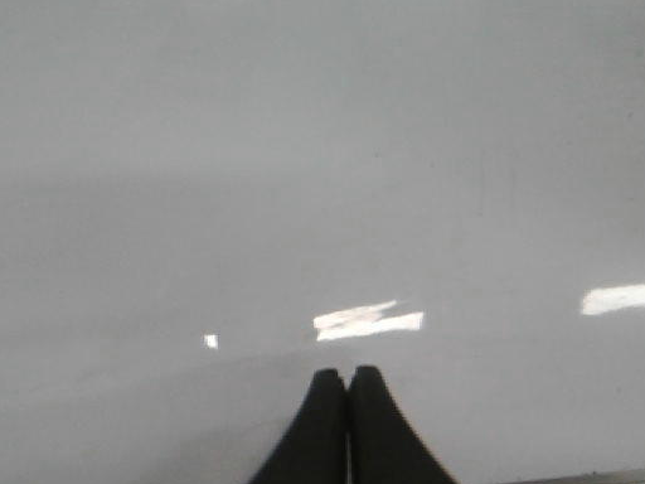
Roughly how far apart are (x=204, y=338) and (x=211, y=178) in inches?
1.69

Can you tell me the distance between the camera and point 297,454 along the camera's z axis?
0.083m

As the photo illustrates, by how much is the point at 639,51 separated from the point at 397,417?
0.145 m

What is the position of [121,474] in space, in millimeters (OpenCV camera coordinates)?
(-50, 59, 158)

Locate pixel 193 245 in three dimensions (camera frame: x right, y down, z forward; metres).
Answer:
(-0.035, 0.001, 0.167)

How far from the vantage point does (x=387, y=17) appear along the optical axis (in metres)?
0.173

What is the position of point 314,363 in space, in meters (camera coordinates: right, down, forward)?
(-0.002, 0.033, 0.168)

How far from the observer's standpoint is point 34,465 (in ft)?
0.512

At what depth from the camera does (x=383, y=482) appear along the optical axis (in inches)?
2.98

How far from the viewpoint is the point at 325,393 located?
10.1 centimetres

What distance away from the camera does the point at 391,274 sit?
0.172 m

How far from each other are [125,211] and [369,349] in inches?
2.96

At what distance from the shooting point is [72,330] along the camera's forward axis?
0.162 meters

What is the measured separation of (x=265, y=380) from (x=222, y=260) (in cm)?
3.4

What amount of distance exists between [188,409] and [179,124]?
75 mm

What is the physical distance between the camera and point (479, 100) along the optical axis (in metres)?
0.175

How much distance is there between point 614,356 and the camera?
0.174 m

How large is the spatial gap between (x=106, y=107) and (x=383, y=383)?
0.357 ft
